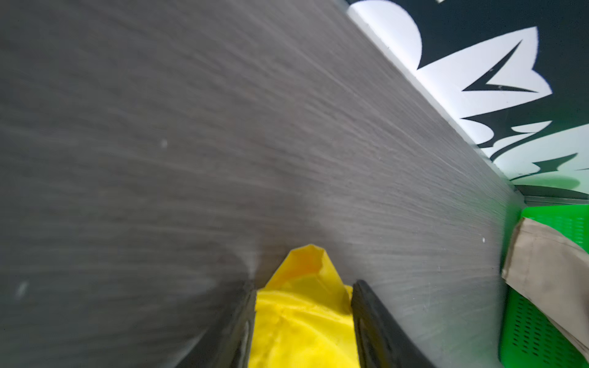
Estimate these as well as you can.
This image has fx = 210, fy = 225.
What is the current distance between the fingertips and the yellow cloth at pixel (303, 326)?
1.9 cm
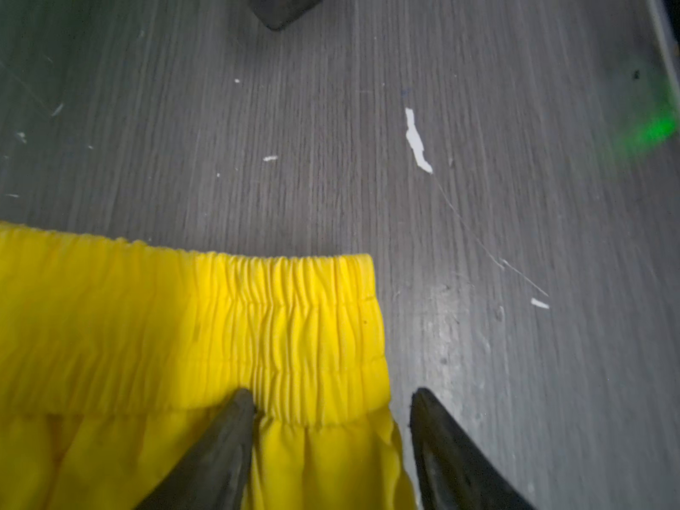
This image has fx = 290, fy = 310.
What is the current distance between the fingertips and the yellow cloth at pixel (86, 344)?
7.5 cm
